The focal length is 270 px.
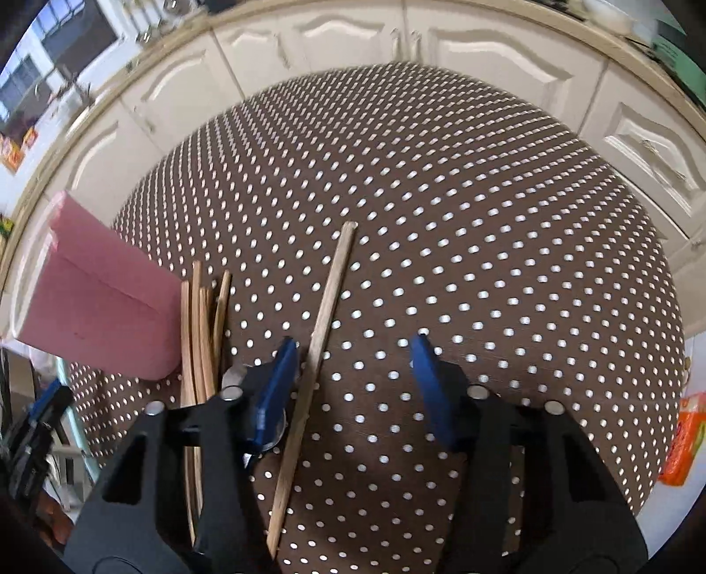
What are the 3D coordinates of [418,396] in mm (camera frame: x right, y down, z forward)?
(30, 59, 119)

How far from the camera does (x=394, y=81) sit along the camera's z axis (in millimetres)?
228

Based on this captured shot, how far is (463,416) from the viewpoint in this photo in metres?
0.070

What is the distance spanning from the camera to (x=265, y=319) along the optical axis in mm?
146

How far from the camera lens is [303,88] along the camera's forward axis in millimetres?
249

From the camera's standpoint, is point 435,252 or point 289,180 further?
point 289,180

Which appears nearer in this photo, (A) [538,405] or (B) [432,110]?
(A) [538,405]

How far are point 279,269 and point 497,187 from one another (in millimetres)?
151

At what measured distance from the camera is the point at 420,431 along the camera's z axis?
111 mm

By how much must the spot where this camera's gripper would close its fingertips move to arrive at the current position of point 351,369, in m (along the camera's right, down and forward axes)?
(-0.003, 0.011, 0.000)

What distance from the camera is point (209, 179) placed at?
0.679 ft

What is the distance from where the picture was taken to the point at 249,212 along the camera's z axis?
181 millimetres

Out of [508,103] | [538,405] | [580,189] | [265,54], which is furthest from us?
[265,54]

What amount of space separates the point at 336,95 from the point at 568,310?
0.873 feet

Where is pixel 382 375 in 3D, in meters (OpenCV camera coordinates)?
(0.013, 0.050, 0.125)

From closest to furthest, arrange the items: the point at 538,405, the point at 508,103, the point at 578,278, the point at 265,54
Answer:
the point at 538,405
the point at 578,278
the point at 508,103
the point at 265,54

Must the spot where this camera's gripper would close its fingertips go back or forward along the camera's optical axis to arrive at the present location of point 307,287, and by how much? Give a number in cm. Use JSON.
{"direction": "forward", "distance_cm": 2.1}

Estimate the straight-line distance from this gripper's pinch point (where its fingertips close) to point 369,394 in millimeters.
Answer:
24

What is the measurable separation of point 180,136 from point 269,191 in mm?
988

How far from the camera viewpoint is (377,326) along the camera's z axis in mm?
136

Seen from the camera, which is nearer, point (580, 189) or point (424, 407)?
point (424, 407)

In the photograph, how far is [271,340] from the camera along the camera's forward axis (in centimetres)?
14.0

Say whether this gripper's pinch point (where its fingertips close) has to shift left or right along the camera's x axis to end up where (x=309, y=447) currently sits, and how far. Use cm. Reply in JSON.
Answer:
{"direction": "left", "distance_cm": 2.4}

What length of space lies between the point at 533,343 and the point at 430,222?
0.299ft

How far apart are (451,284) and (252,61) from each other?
1.048m

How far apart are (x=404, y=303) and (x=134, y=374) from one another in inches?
6.36

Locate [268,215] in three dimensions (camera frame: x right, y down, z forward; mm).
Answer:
(-59, -39, 176)
